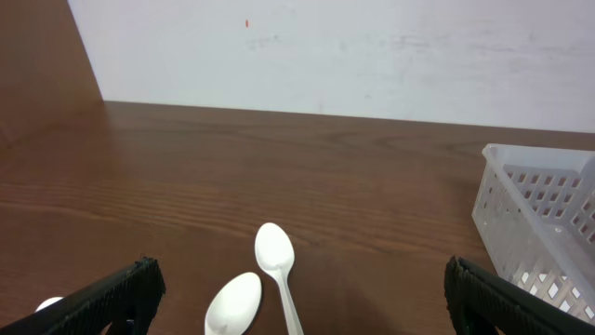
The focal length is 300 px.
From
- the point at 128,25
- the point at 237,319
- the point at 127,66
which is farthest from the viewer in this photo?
the point at 127,66

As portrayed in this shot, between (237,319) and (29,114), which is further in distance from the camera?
(29,114)

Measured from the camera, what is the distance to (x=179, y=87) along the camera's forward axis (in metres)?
0.630

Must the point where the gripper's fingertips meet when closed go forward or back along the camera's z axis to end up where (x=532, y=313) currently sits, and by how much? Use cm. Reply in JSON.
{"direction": "back", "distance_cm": 3.4}

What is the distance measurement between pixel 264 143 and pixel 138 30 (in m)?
0.347

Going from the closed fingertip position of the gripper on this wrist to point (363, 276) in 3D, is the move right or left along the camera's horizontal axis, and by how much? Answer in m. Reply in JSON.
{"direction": "right", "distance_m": 0.062}

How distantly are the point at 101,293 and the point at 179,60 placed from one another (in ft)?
2.006

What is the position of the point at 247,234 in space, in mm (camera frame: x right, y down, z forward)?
(-57, 73, 331)

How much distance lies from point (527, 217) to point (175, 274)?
310 millimetres

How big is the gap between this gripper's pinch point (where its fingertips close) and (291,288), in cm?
19.6

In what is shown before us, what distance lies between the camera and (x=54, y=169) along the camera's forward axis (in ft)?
1.434

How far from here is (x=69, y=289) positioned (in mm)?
270

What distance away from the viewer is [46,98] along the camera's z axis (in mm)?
544

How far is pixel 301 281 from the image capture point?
28.2 cm

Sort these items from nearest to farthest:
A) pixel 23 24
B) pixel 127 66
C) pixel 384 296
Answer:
pixel 384 296 < pixel 23 24 < pixel 127 66

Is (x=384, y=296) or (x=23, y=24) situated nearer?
(x=384, y=296)

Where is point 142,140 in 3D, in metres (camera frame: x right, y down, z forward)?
(-0.268, -0.046, 0.515)

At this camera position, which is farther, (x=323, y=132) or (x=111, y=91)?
(x=111, y=91)

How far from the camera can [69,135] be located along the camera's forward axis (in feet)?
1.735

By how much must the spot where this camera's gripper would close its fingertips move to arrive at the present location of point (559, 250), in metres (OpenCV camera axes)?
(0.177, 0.022, 0.107)

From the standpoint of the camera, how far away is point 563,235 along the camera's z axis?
318 millimetres

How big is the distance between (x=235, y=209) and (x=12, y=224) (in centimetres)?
25.1

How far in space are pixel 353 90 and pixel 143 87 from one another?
1.457ft

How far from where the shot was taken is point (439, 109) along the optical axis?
1.857 feet

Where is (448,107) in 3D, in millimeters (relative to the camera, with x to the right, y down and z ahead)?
(278, -113, 561)

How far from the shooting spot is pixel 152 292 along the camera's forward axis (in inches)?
3.79

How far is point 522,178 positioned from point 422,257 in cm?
14.5
